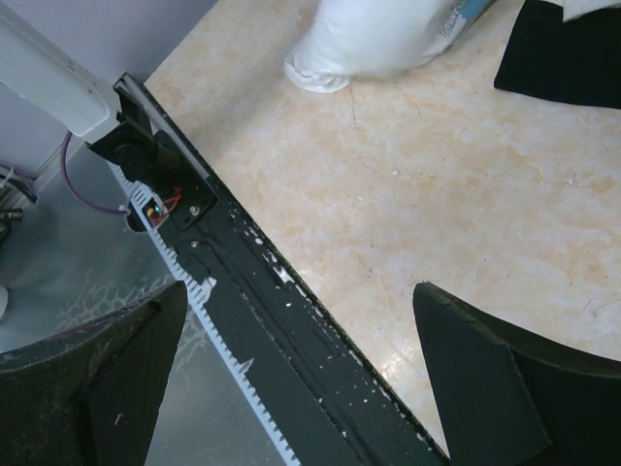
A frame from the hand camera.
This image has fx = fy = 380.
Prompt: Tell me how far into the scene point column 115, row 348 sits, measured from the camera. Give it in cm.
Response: Roughly 9 cm.

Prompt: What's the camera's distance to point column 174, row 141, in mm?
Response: 620 mm from the camera.

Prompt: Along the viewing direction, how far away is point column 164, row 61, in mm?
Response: 706 mm.

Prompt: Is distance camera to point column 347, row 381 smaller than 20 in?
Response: yes

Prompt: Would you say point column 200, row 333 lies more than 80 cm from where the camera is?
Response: no

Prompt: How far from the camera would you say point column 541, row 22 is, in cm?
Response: Somewhere near 42 cm.

